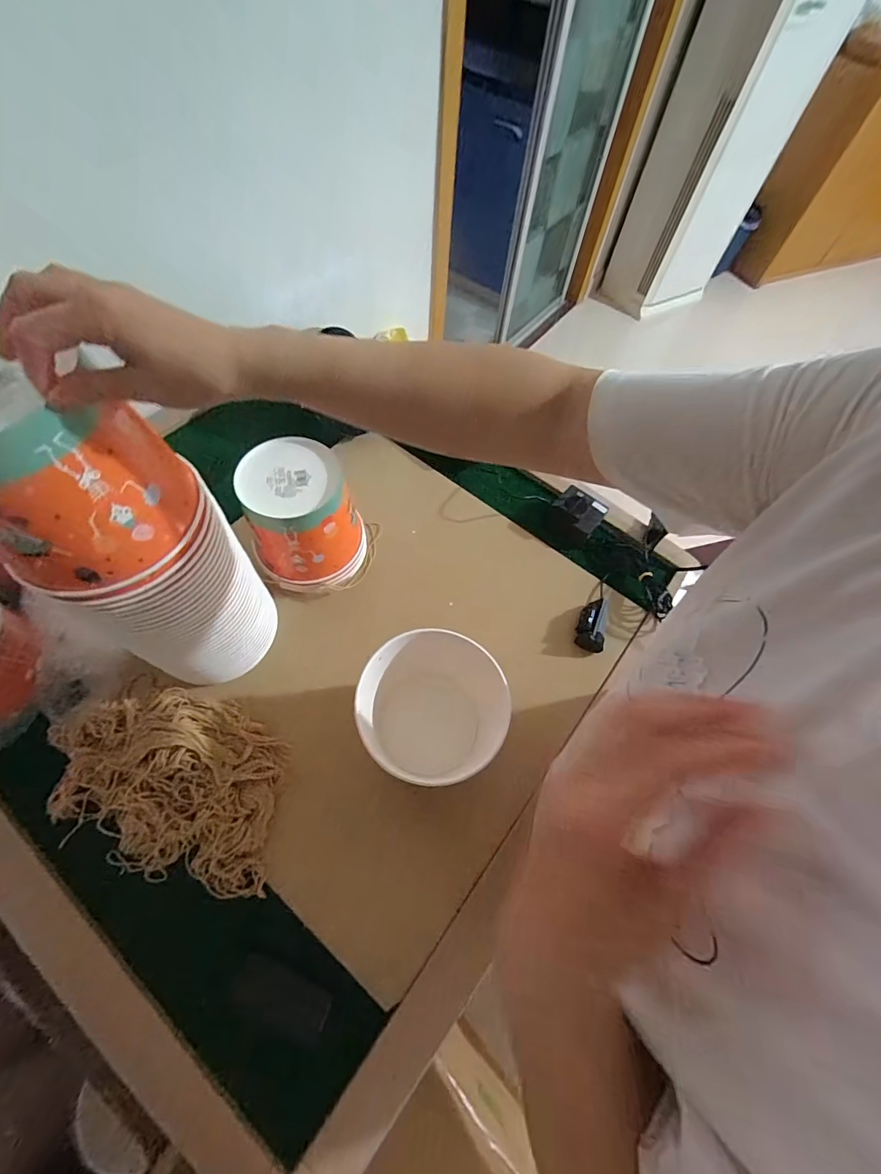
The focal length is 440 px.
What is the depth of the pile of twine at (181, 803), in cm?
51.9
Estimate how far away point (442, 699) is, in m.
0.47
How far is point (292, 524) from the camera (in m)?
0.55
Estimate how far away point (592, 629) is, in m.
0.64
